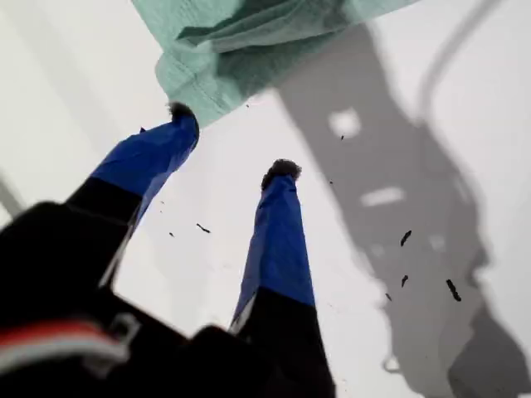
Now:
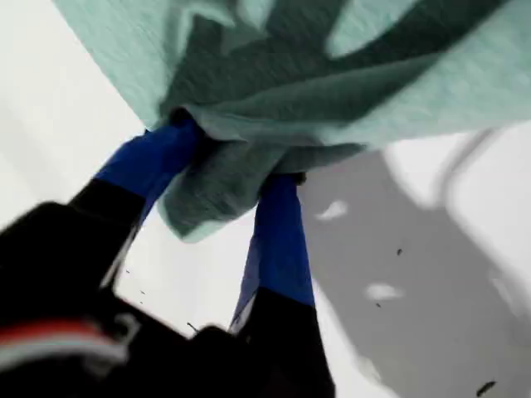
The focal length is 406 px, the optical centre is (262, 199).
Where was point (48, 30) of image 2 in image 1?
out of view
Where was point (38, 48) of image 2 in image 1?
out of view
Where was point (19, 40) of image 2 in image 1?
out of view
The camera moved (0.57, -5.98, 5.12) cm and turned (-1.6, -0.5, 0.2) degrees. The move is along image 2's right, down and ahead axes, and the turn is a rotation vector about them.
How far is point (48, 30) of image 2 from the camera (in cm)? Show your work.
Match in image 1: out of view, so can't triangulate
Depth ~ 17.7 cm
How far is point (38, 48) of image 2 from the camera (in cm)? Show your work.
Match in image 1: out of view, so can't triangulate
Depth ~ 18.3 cm
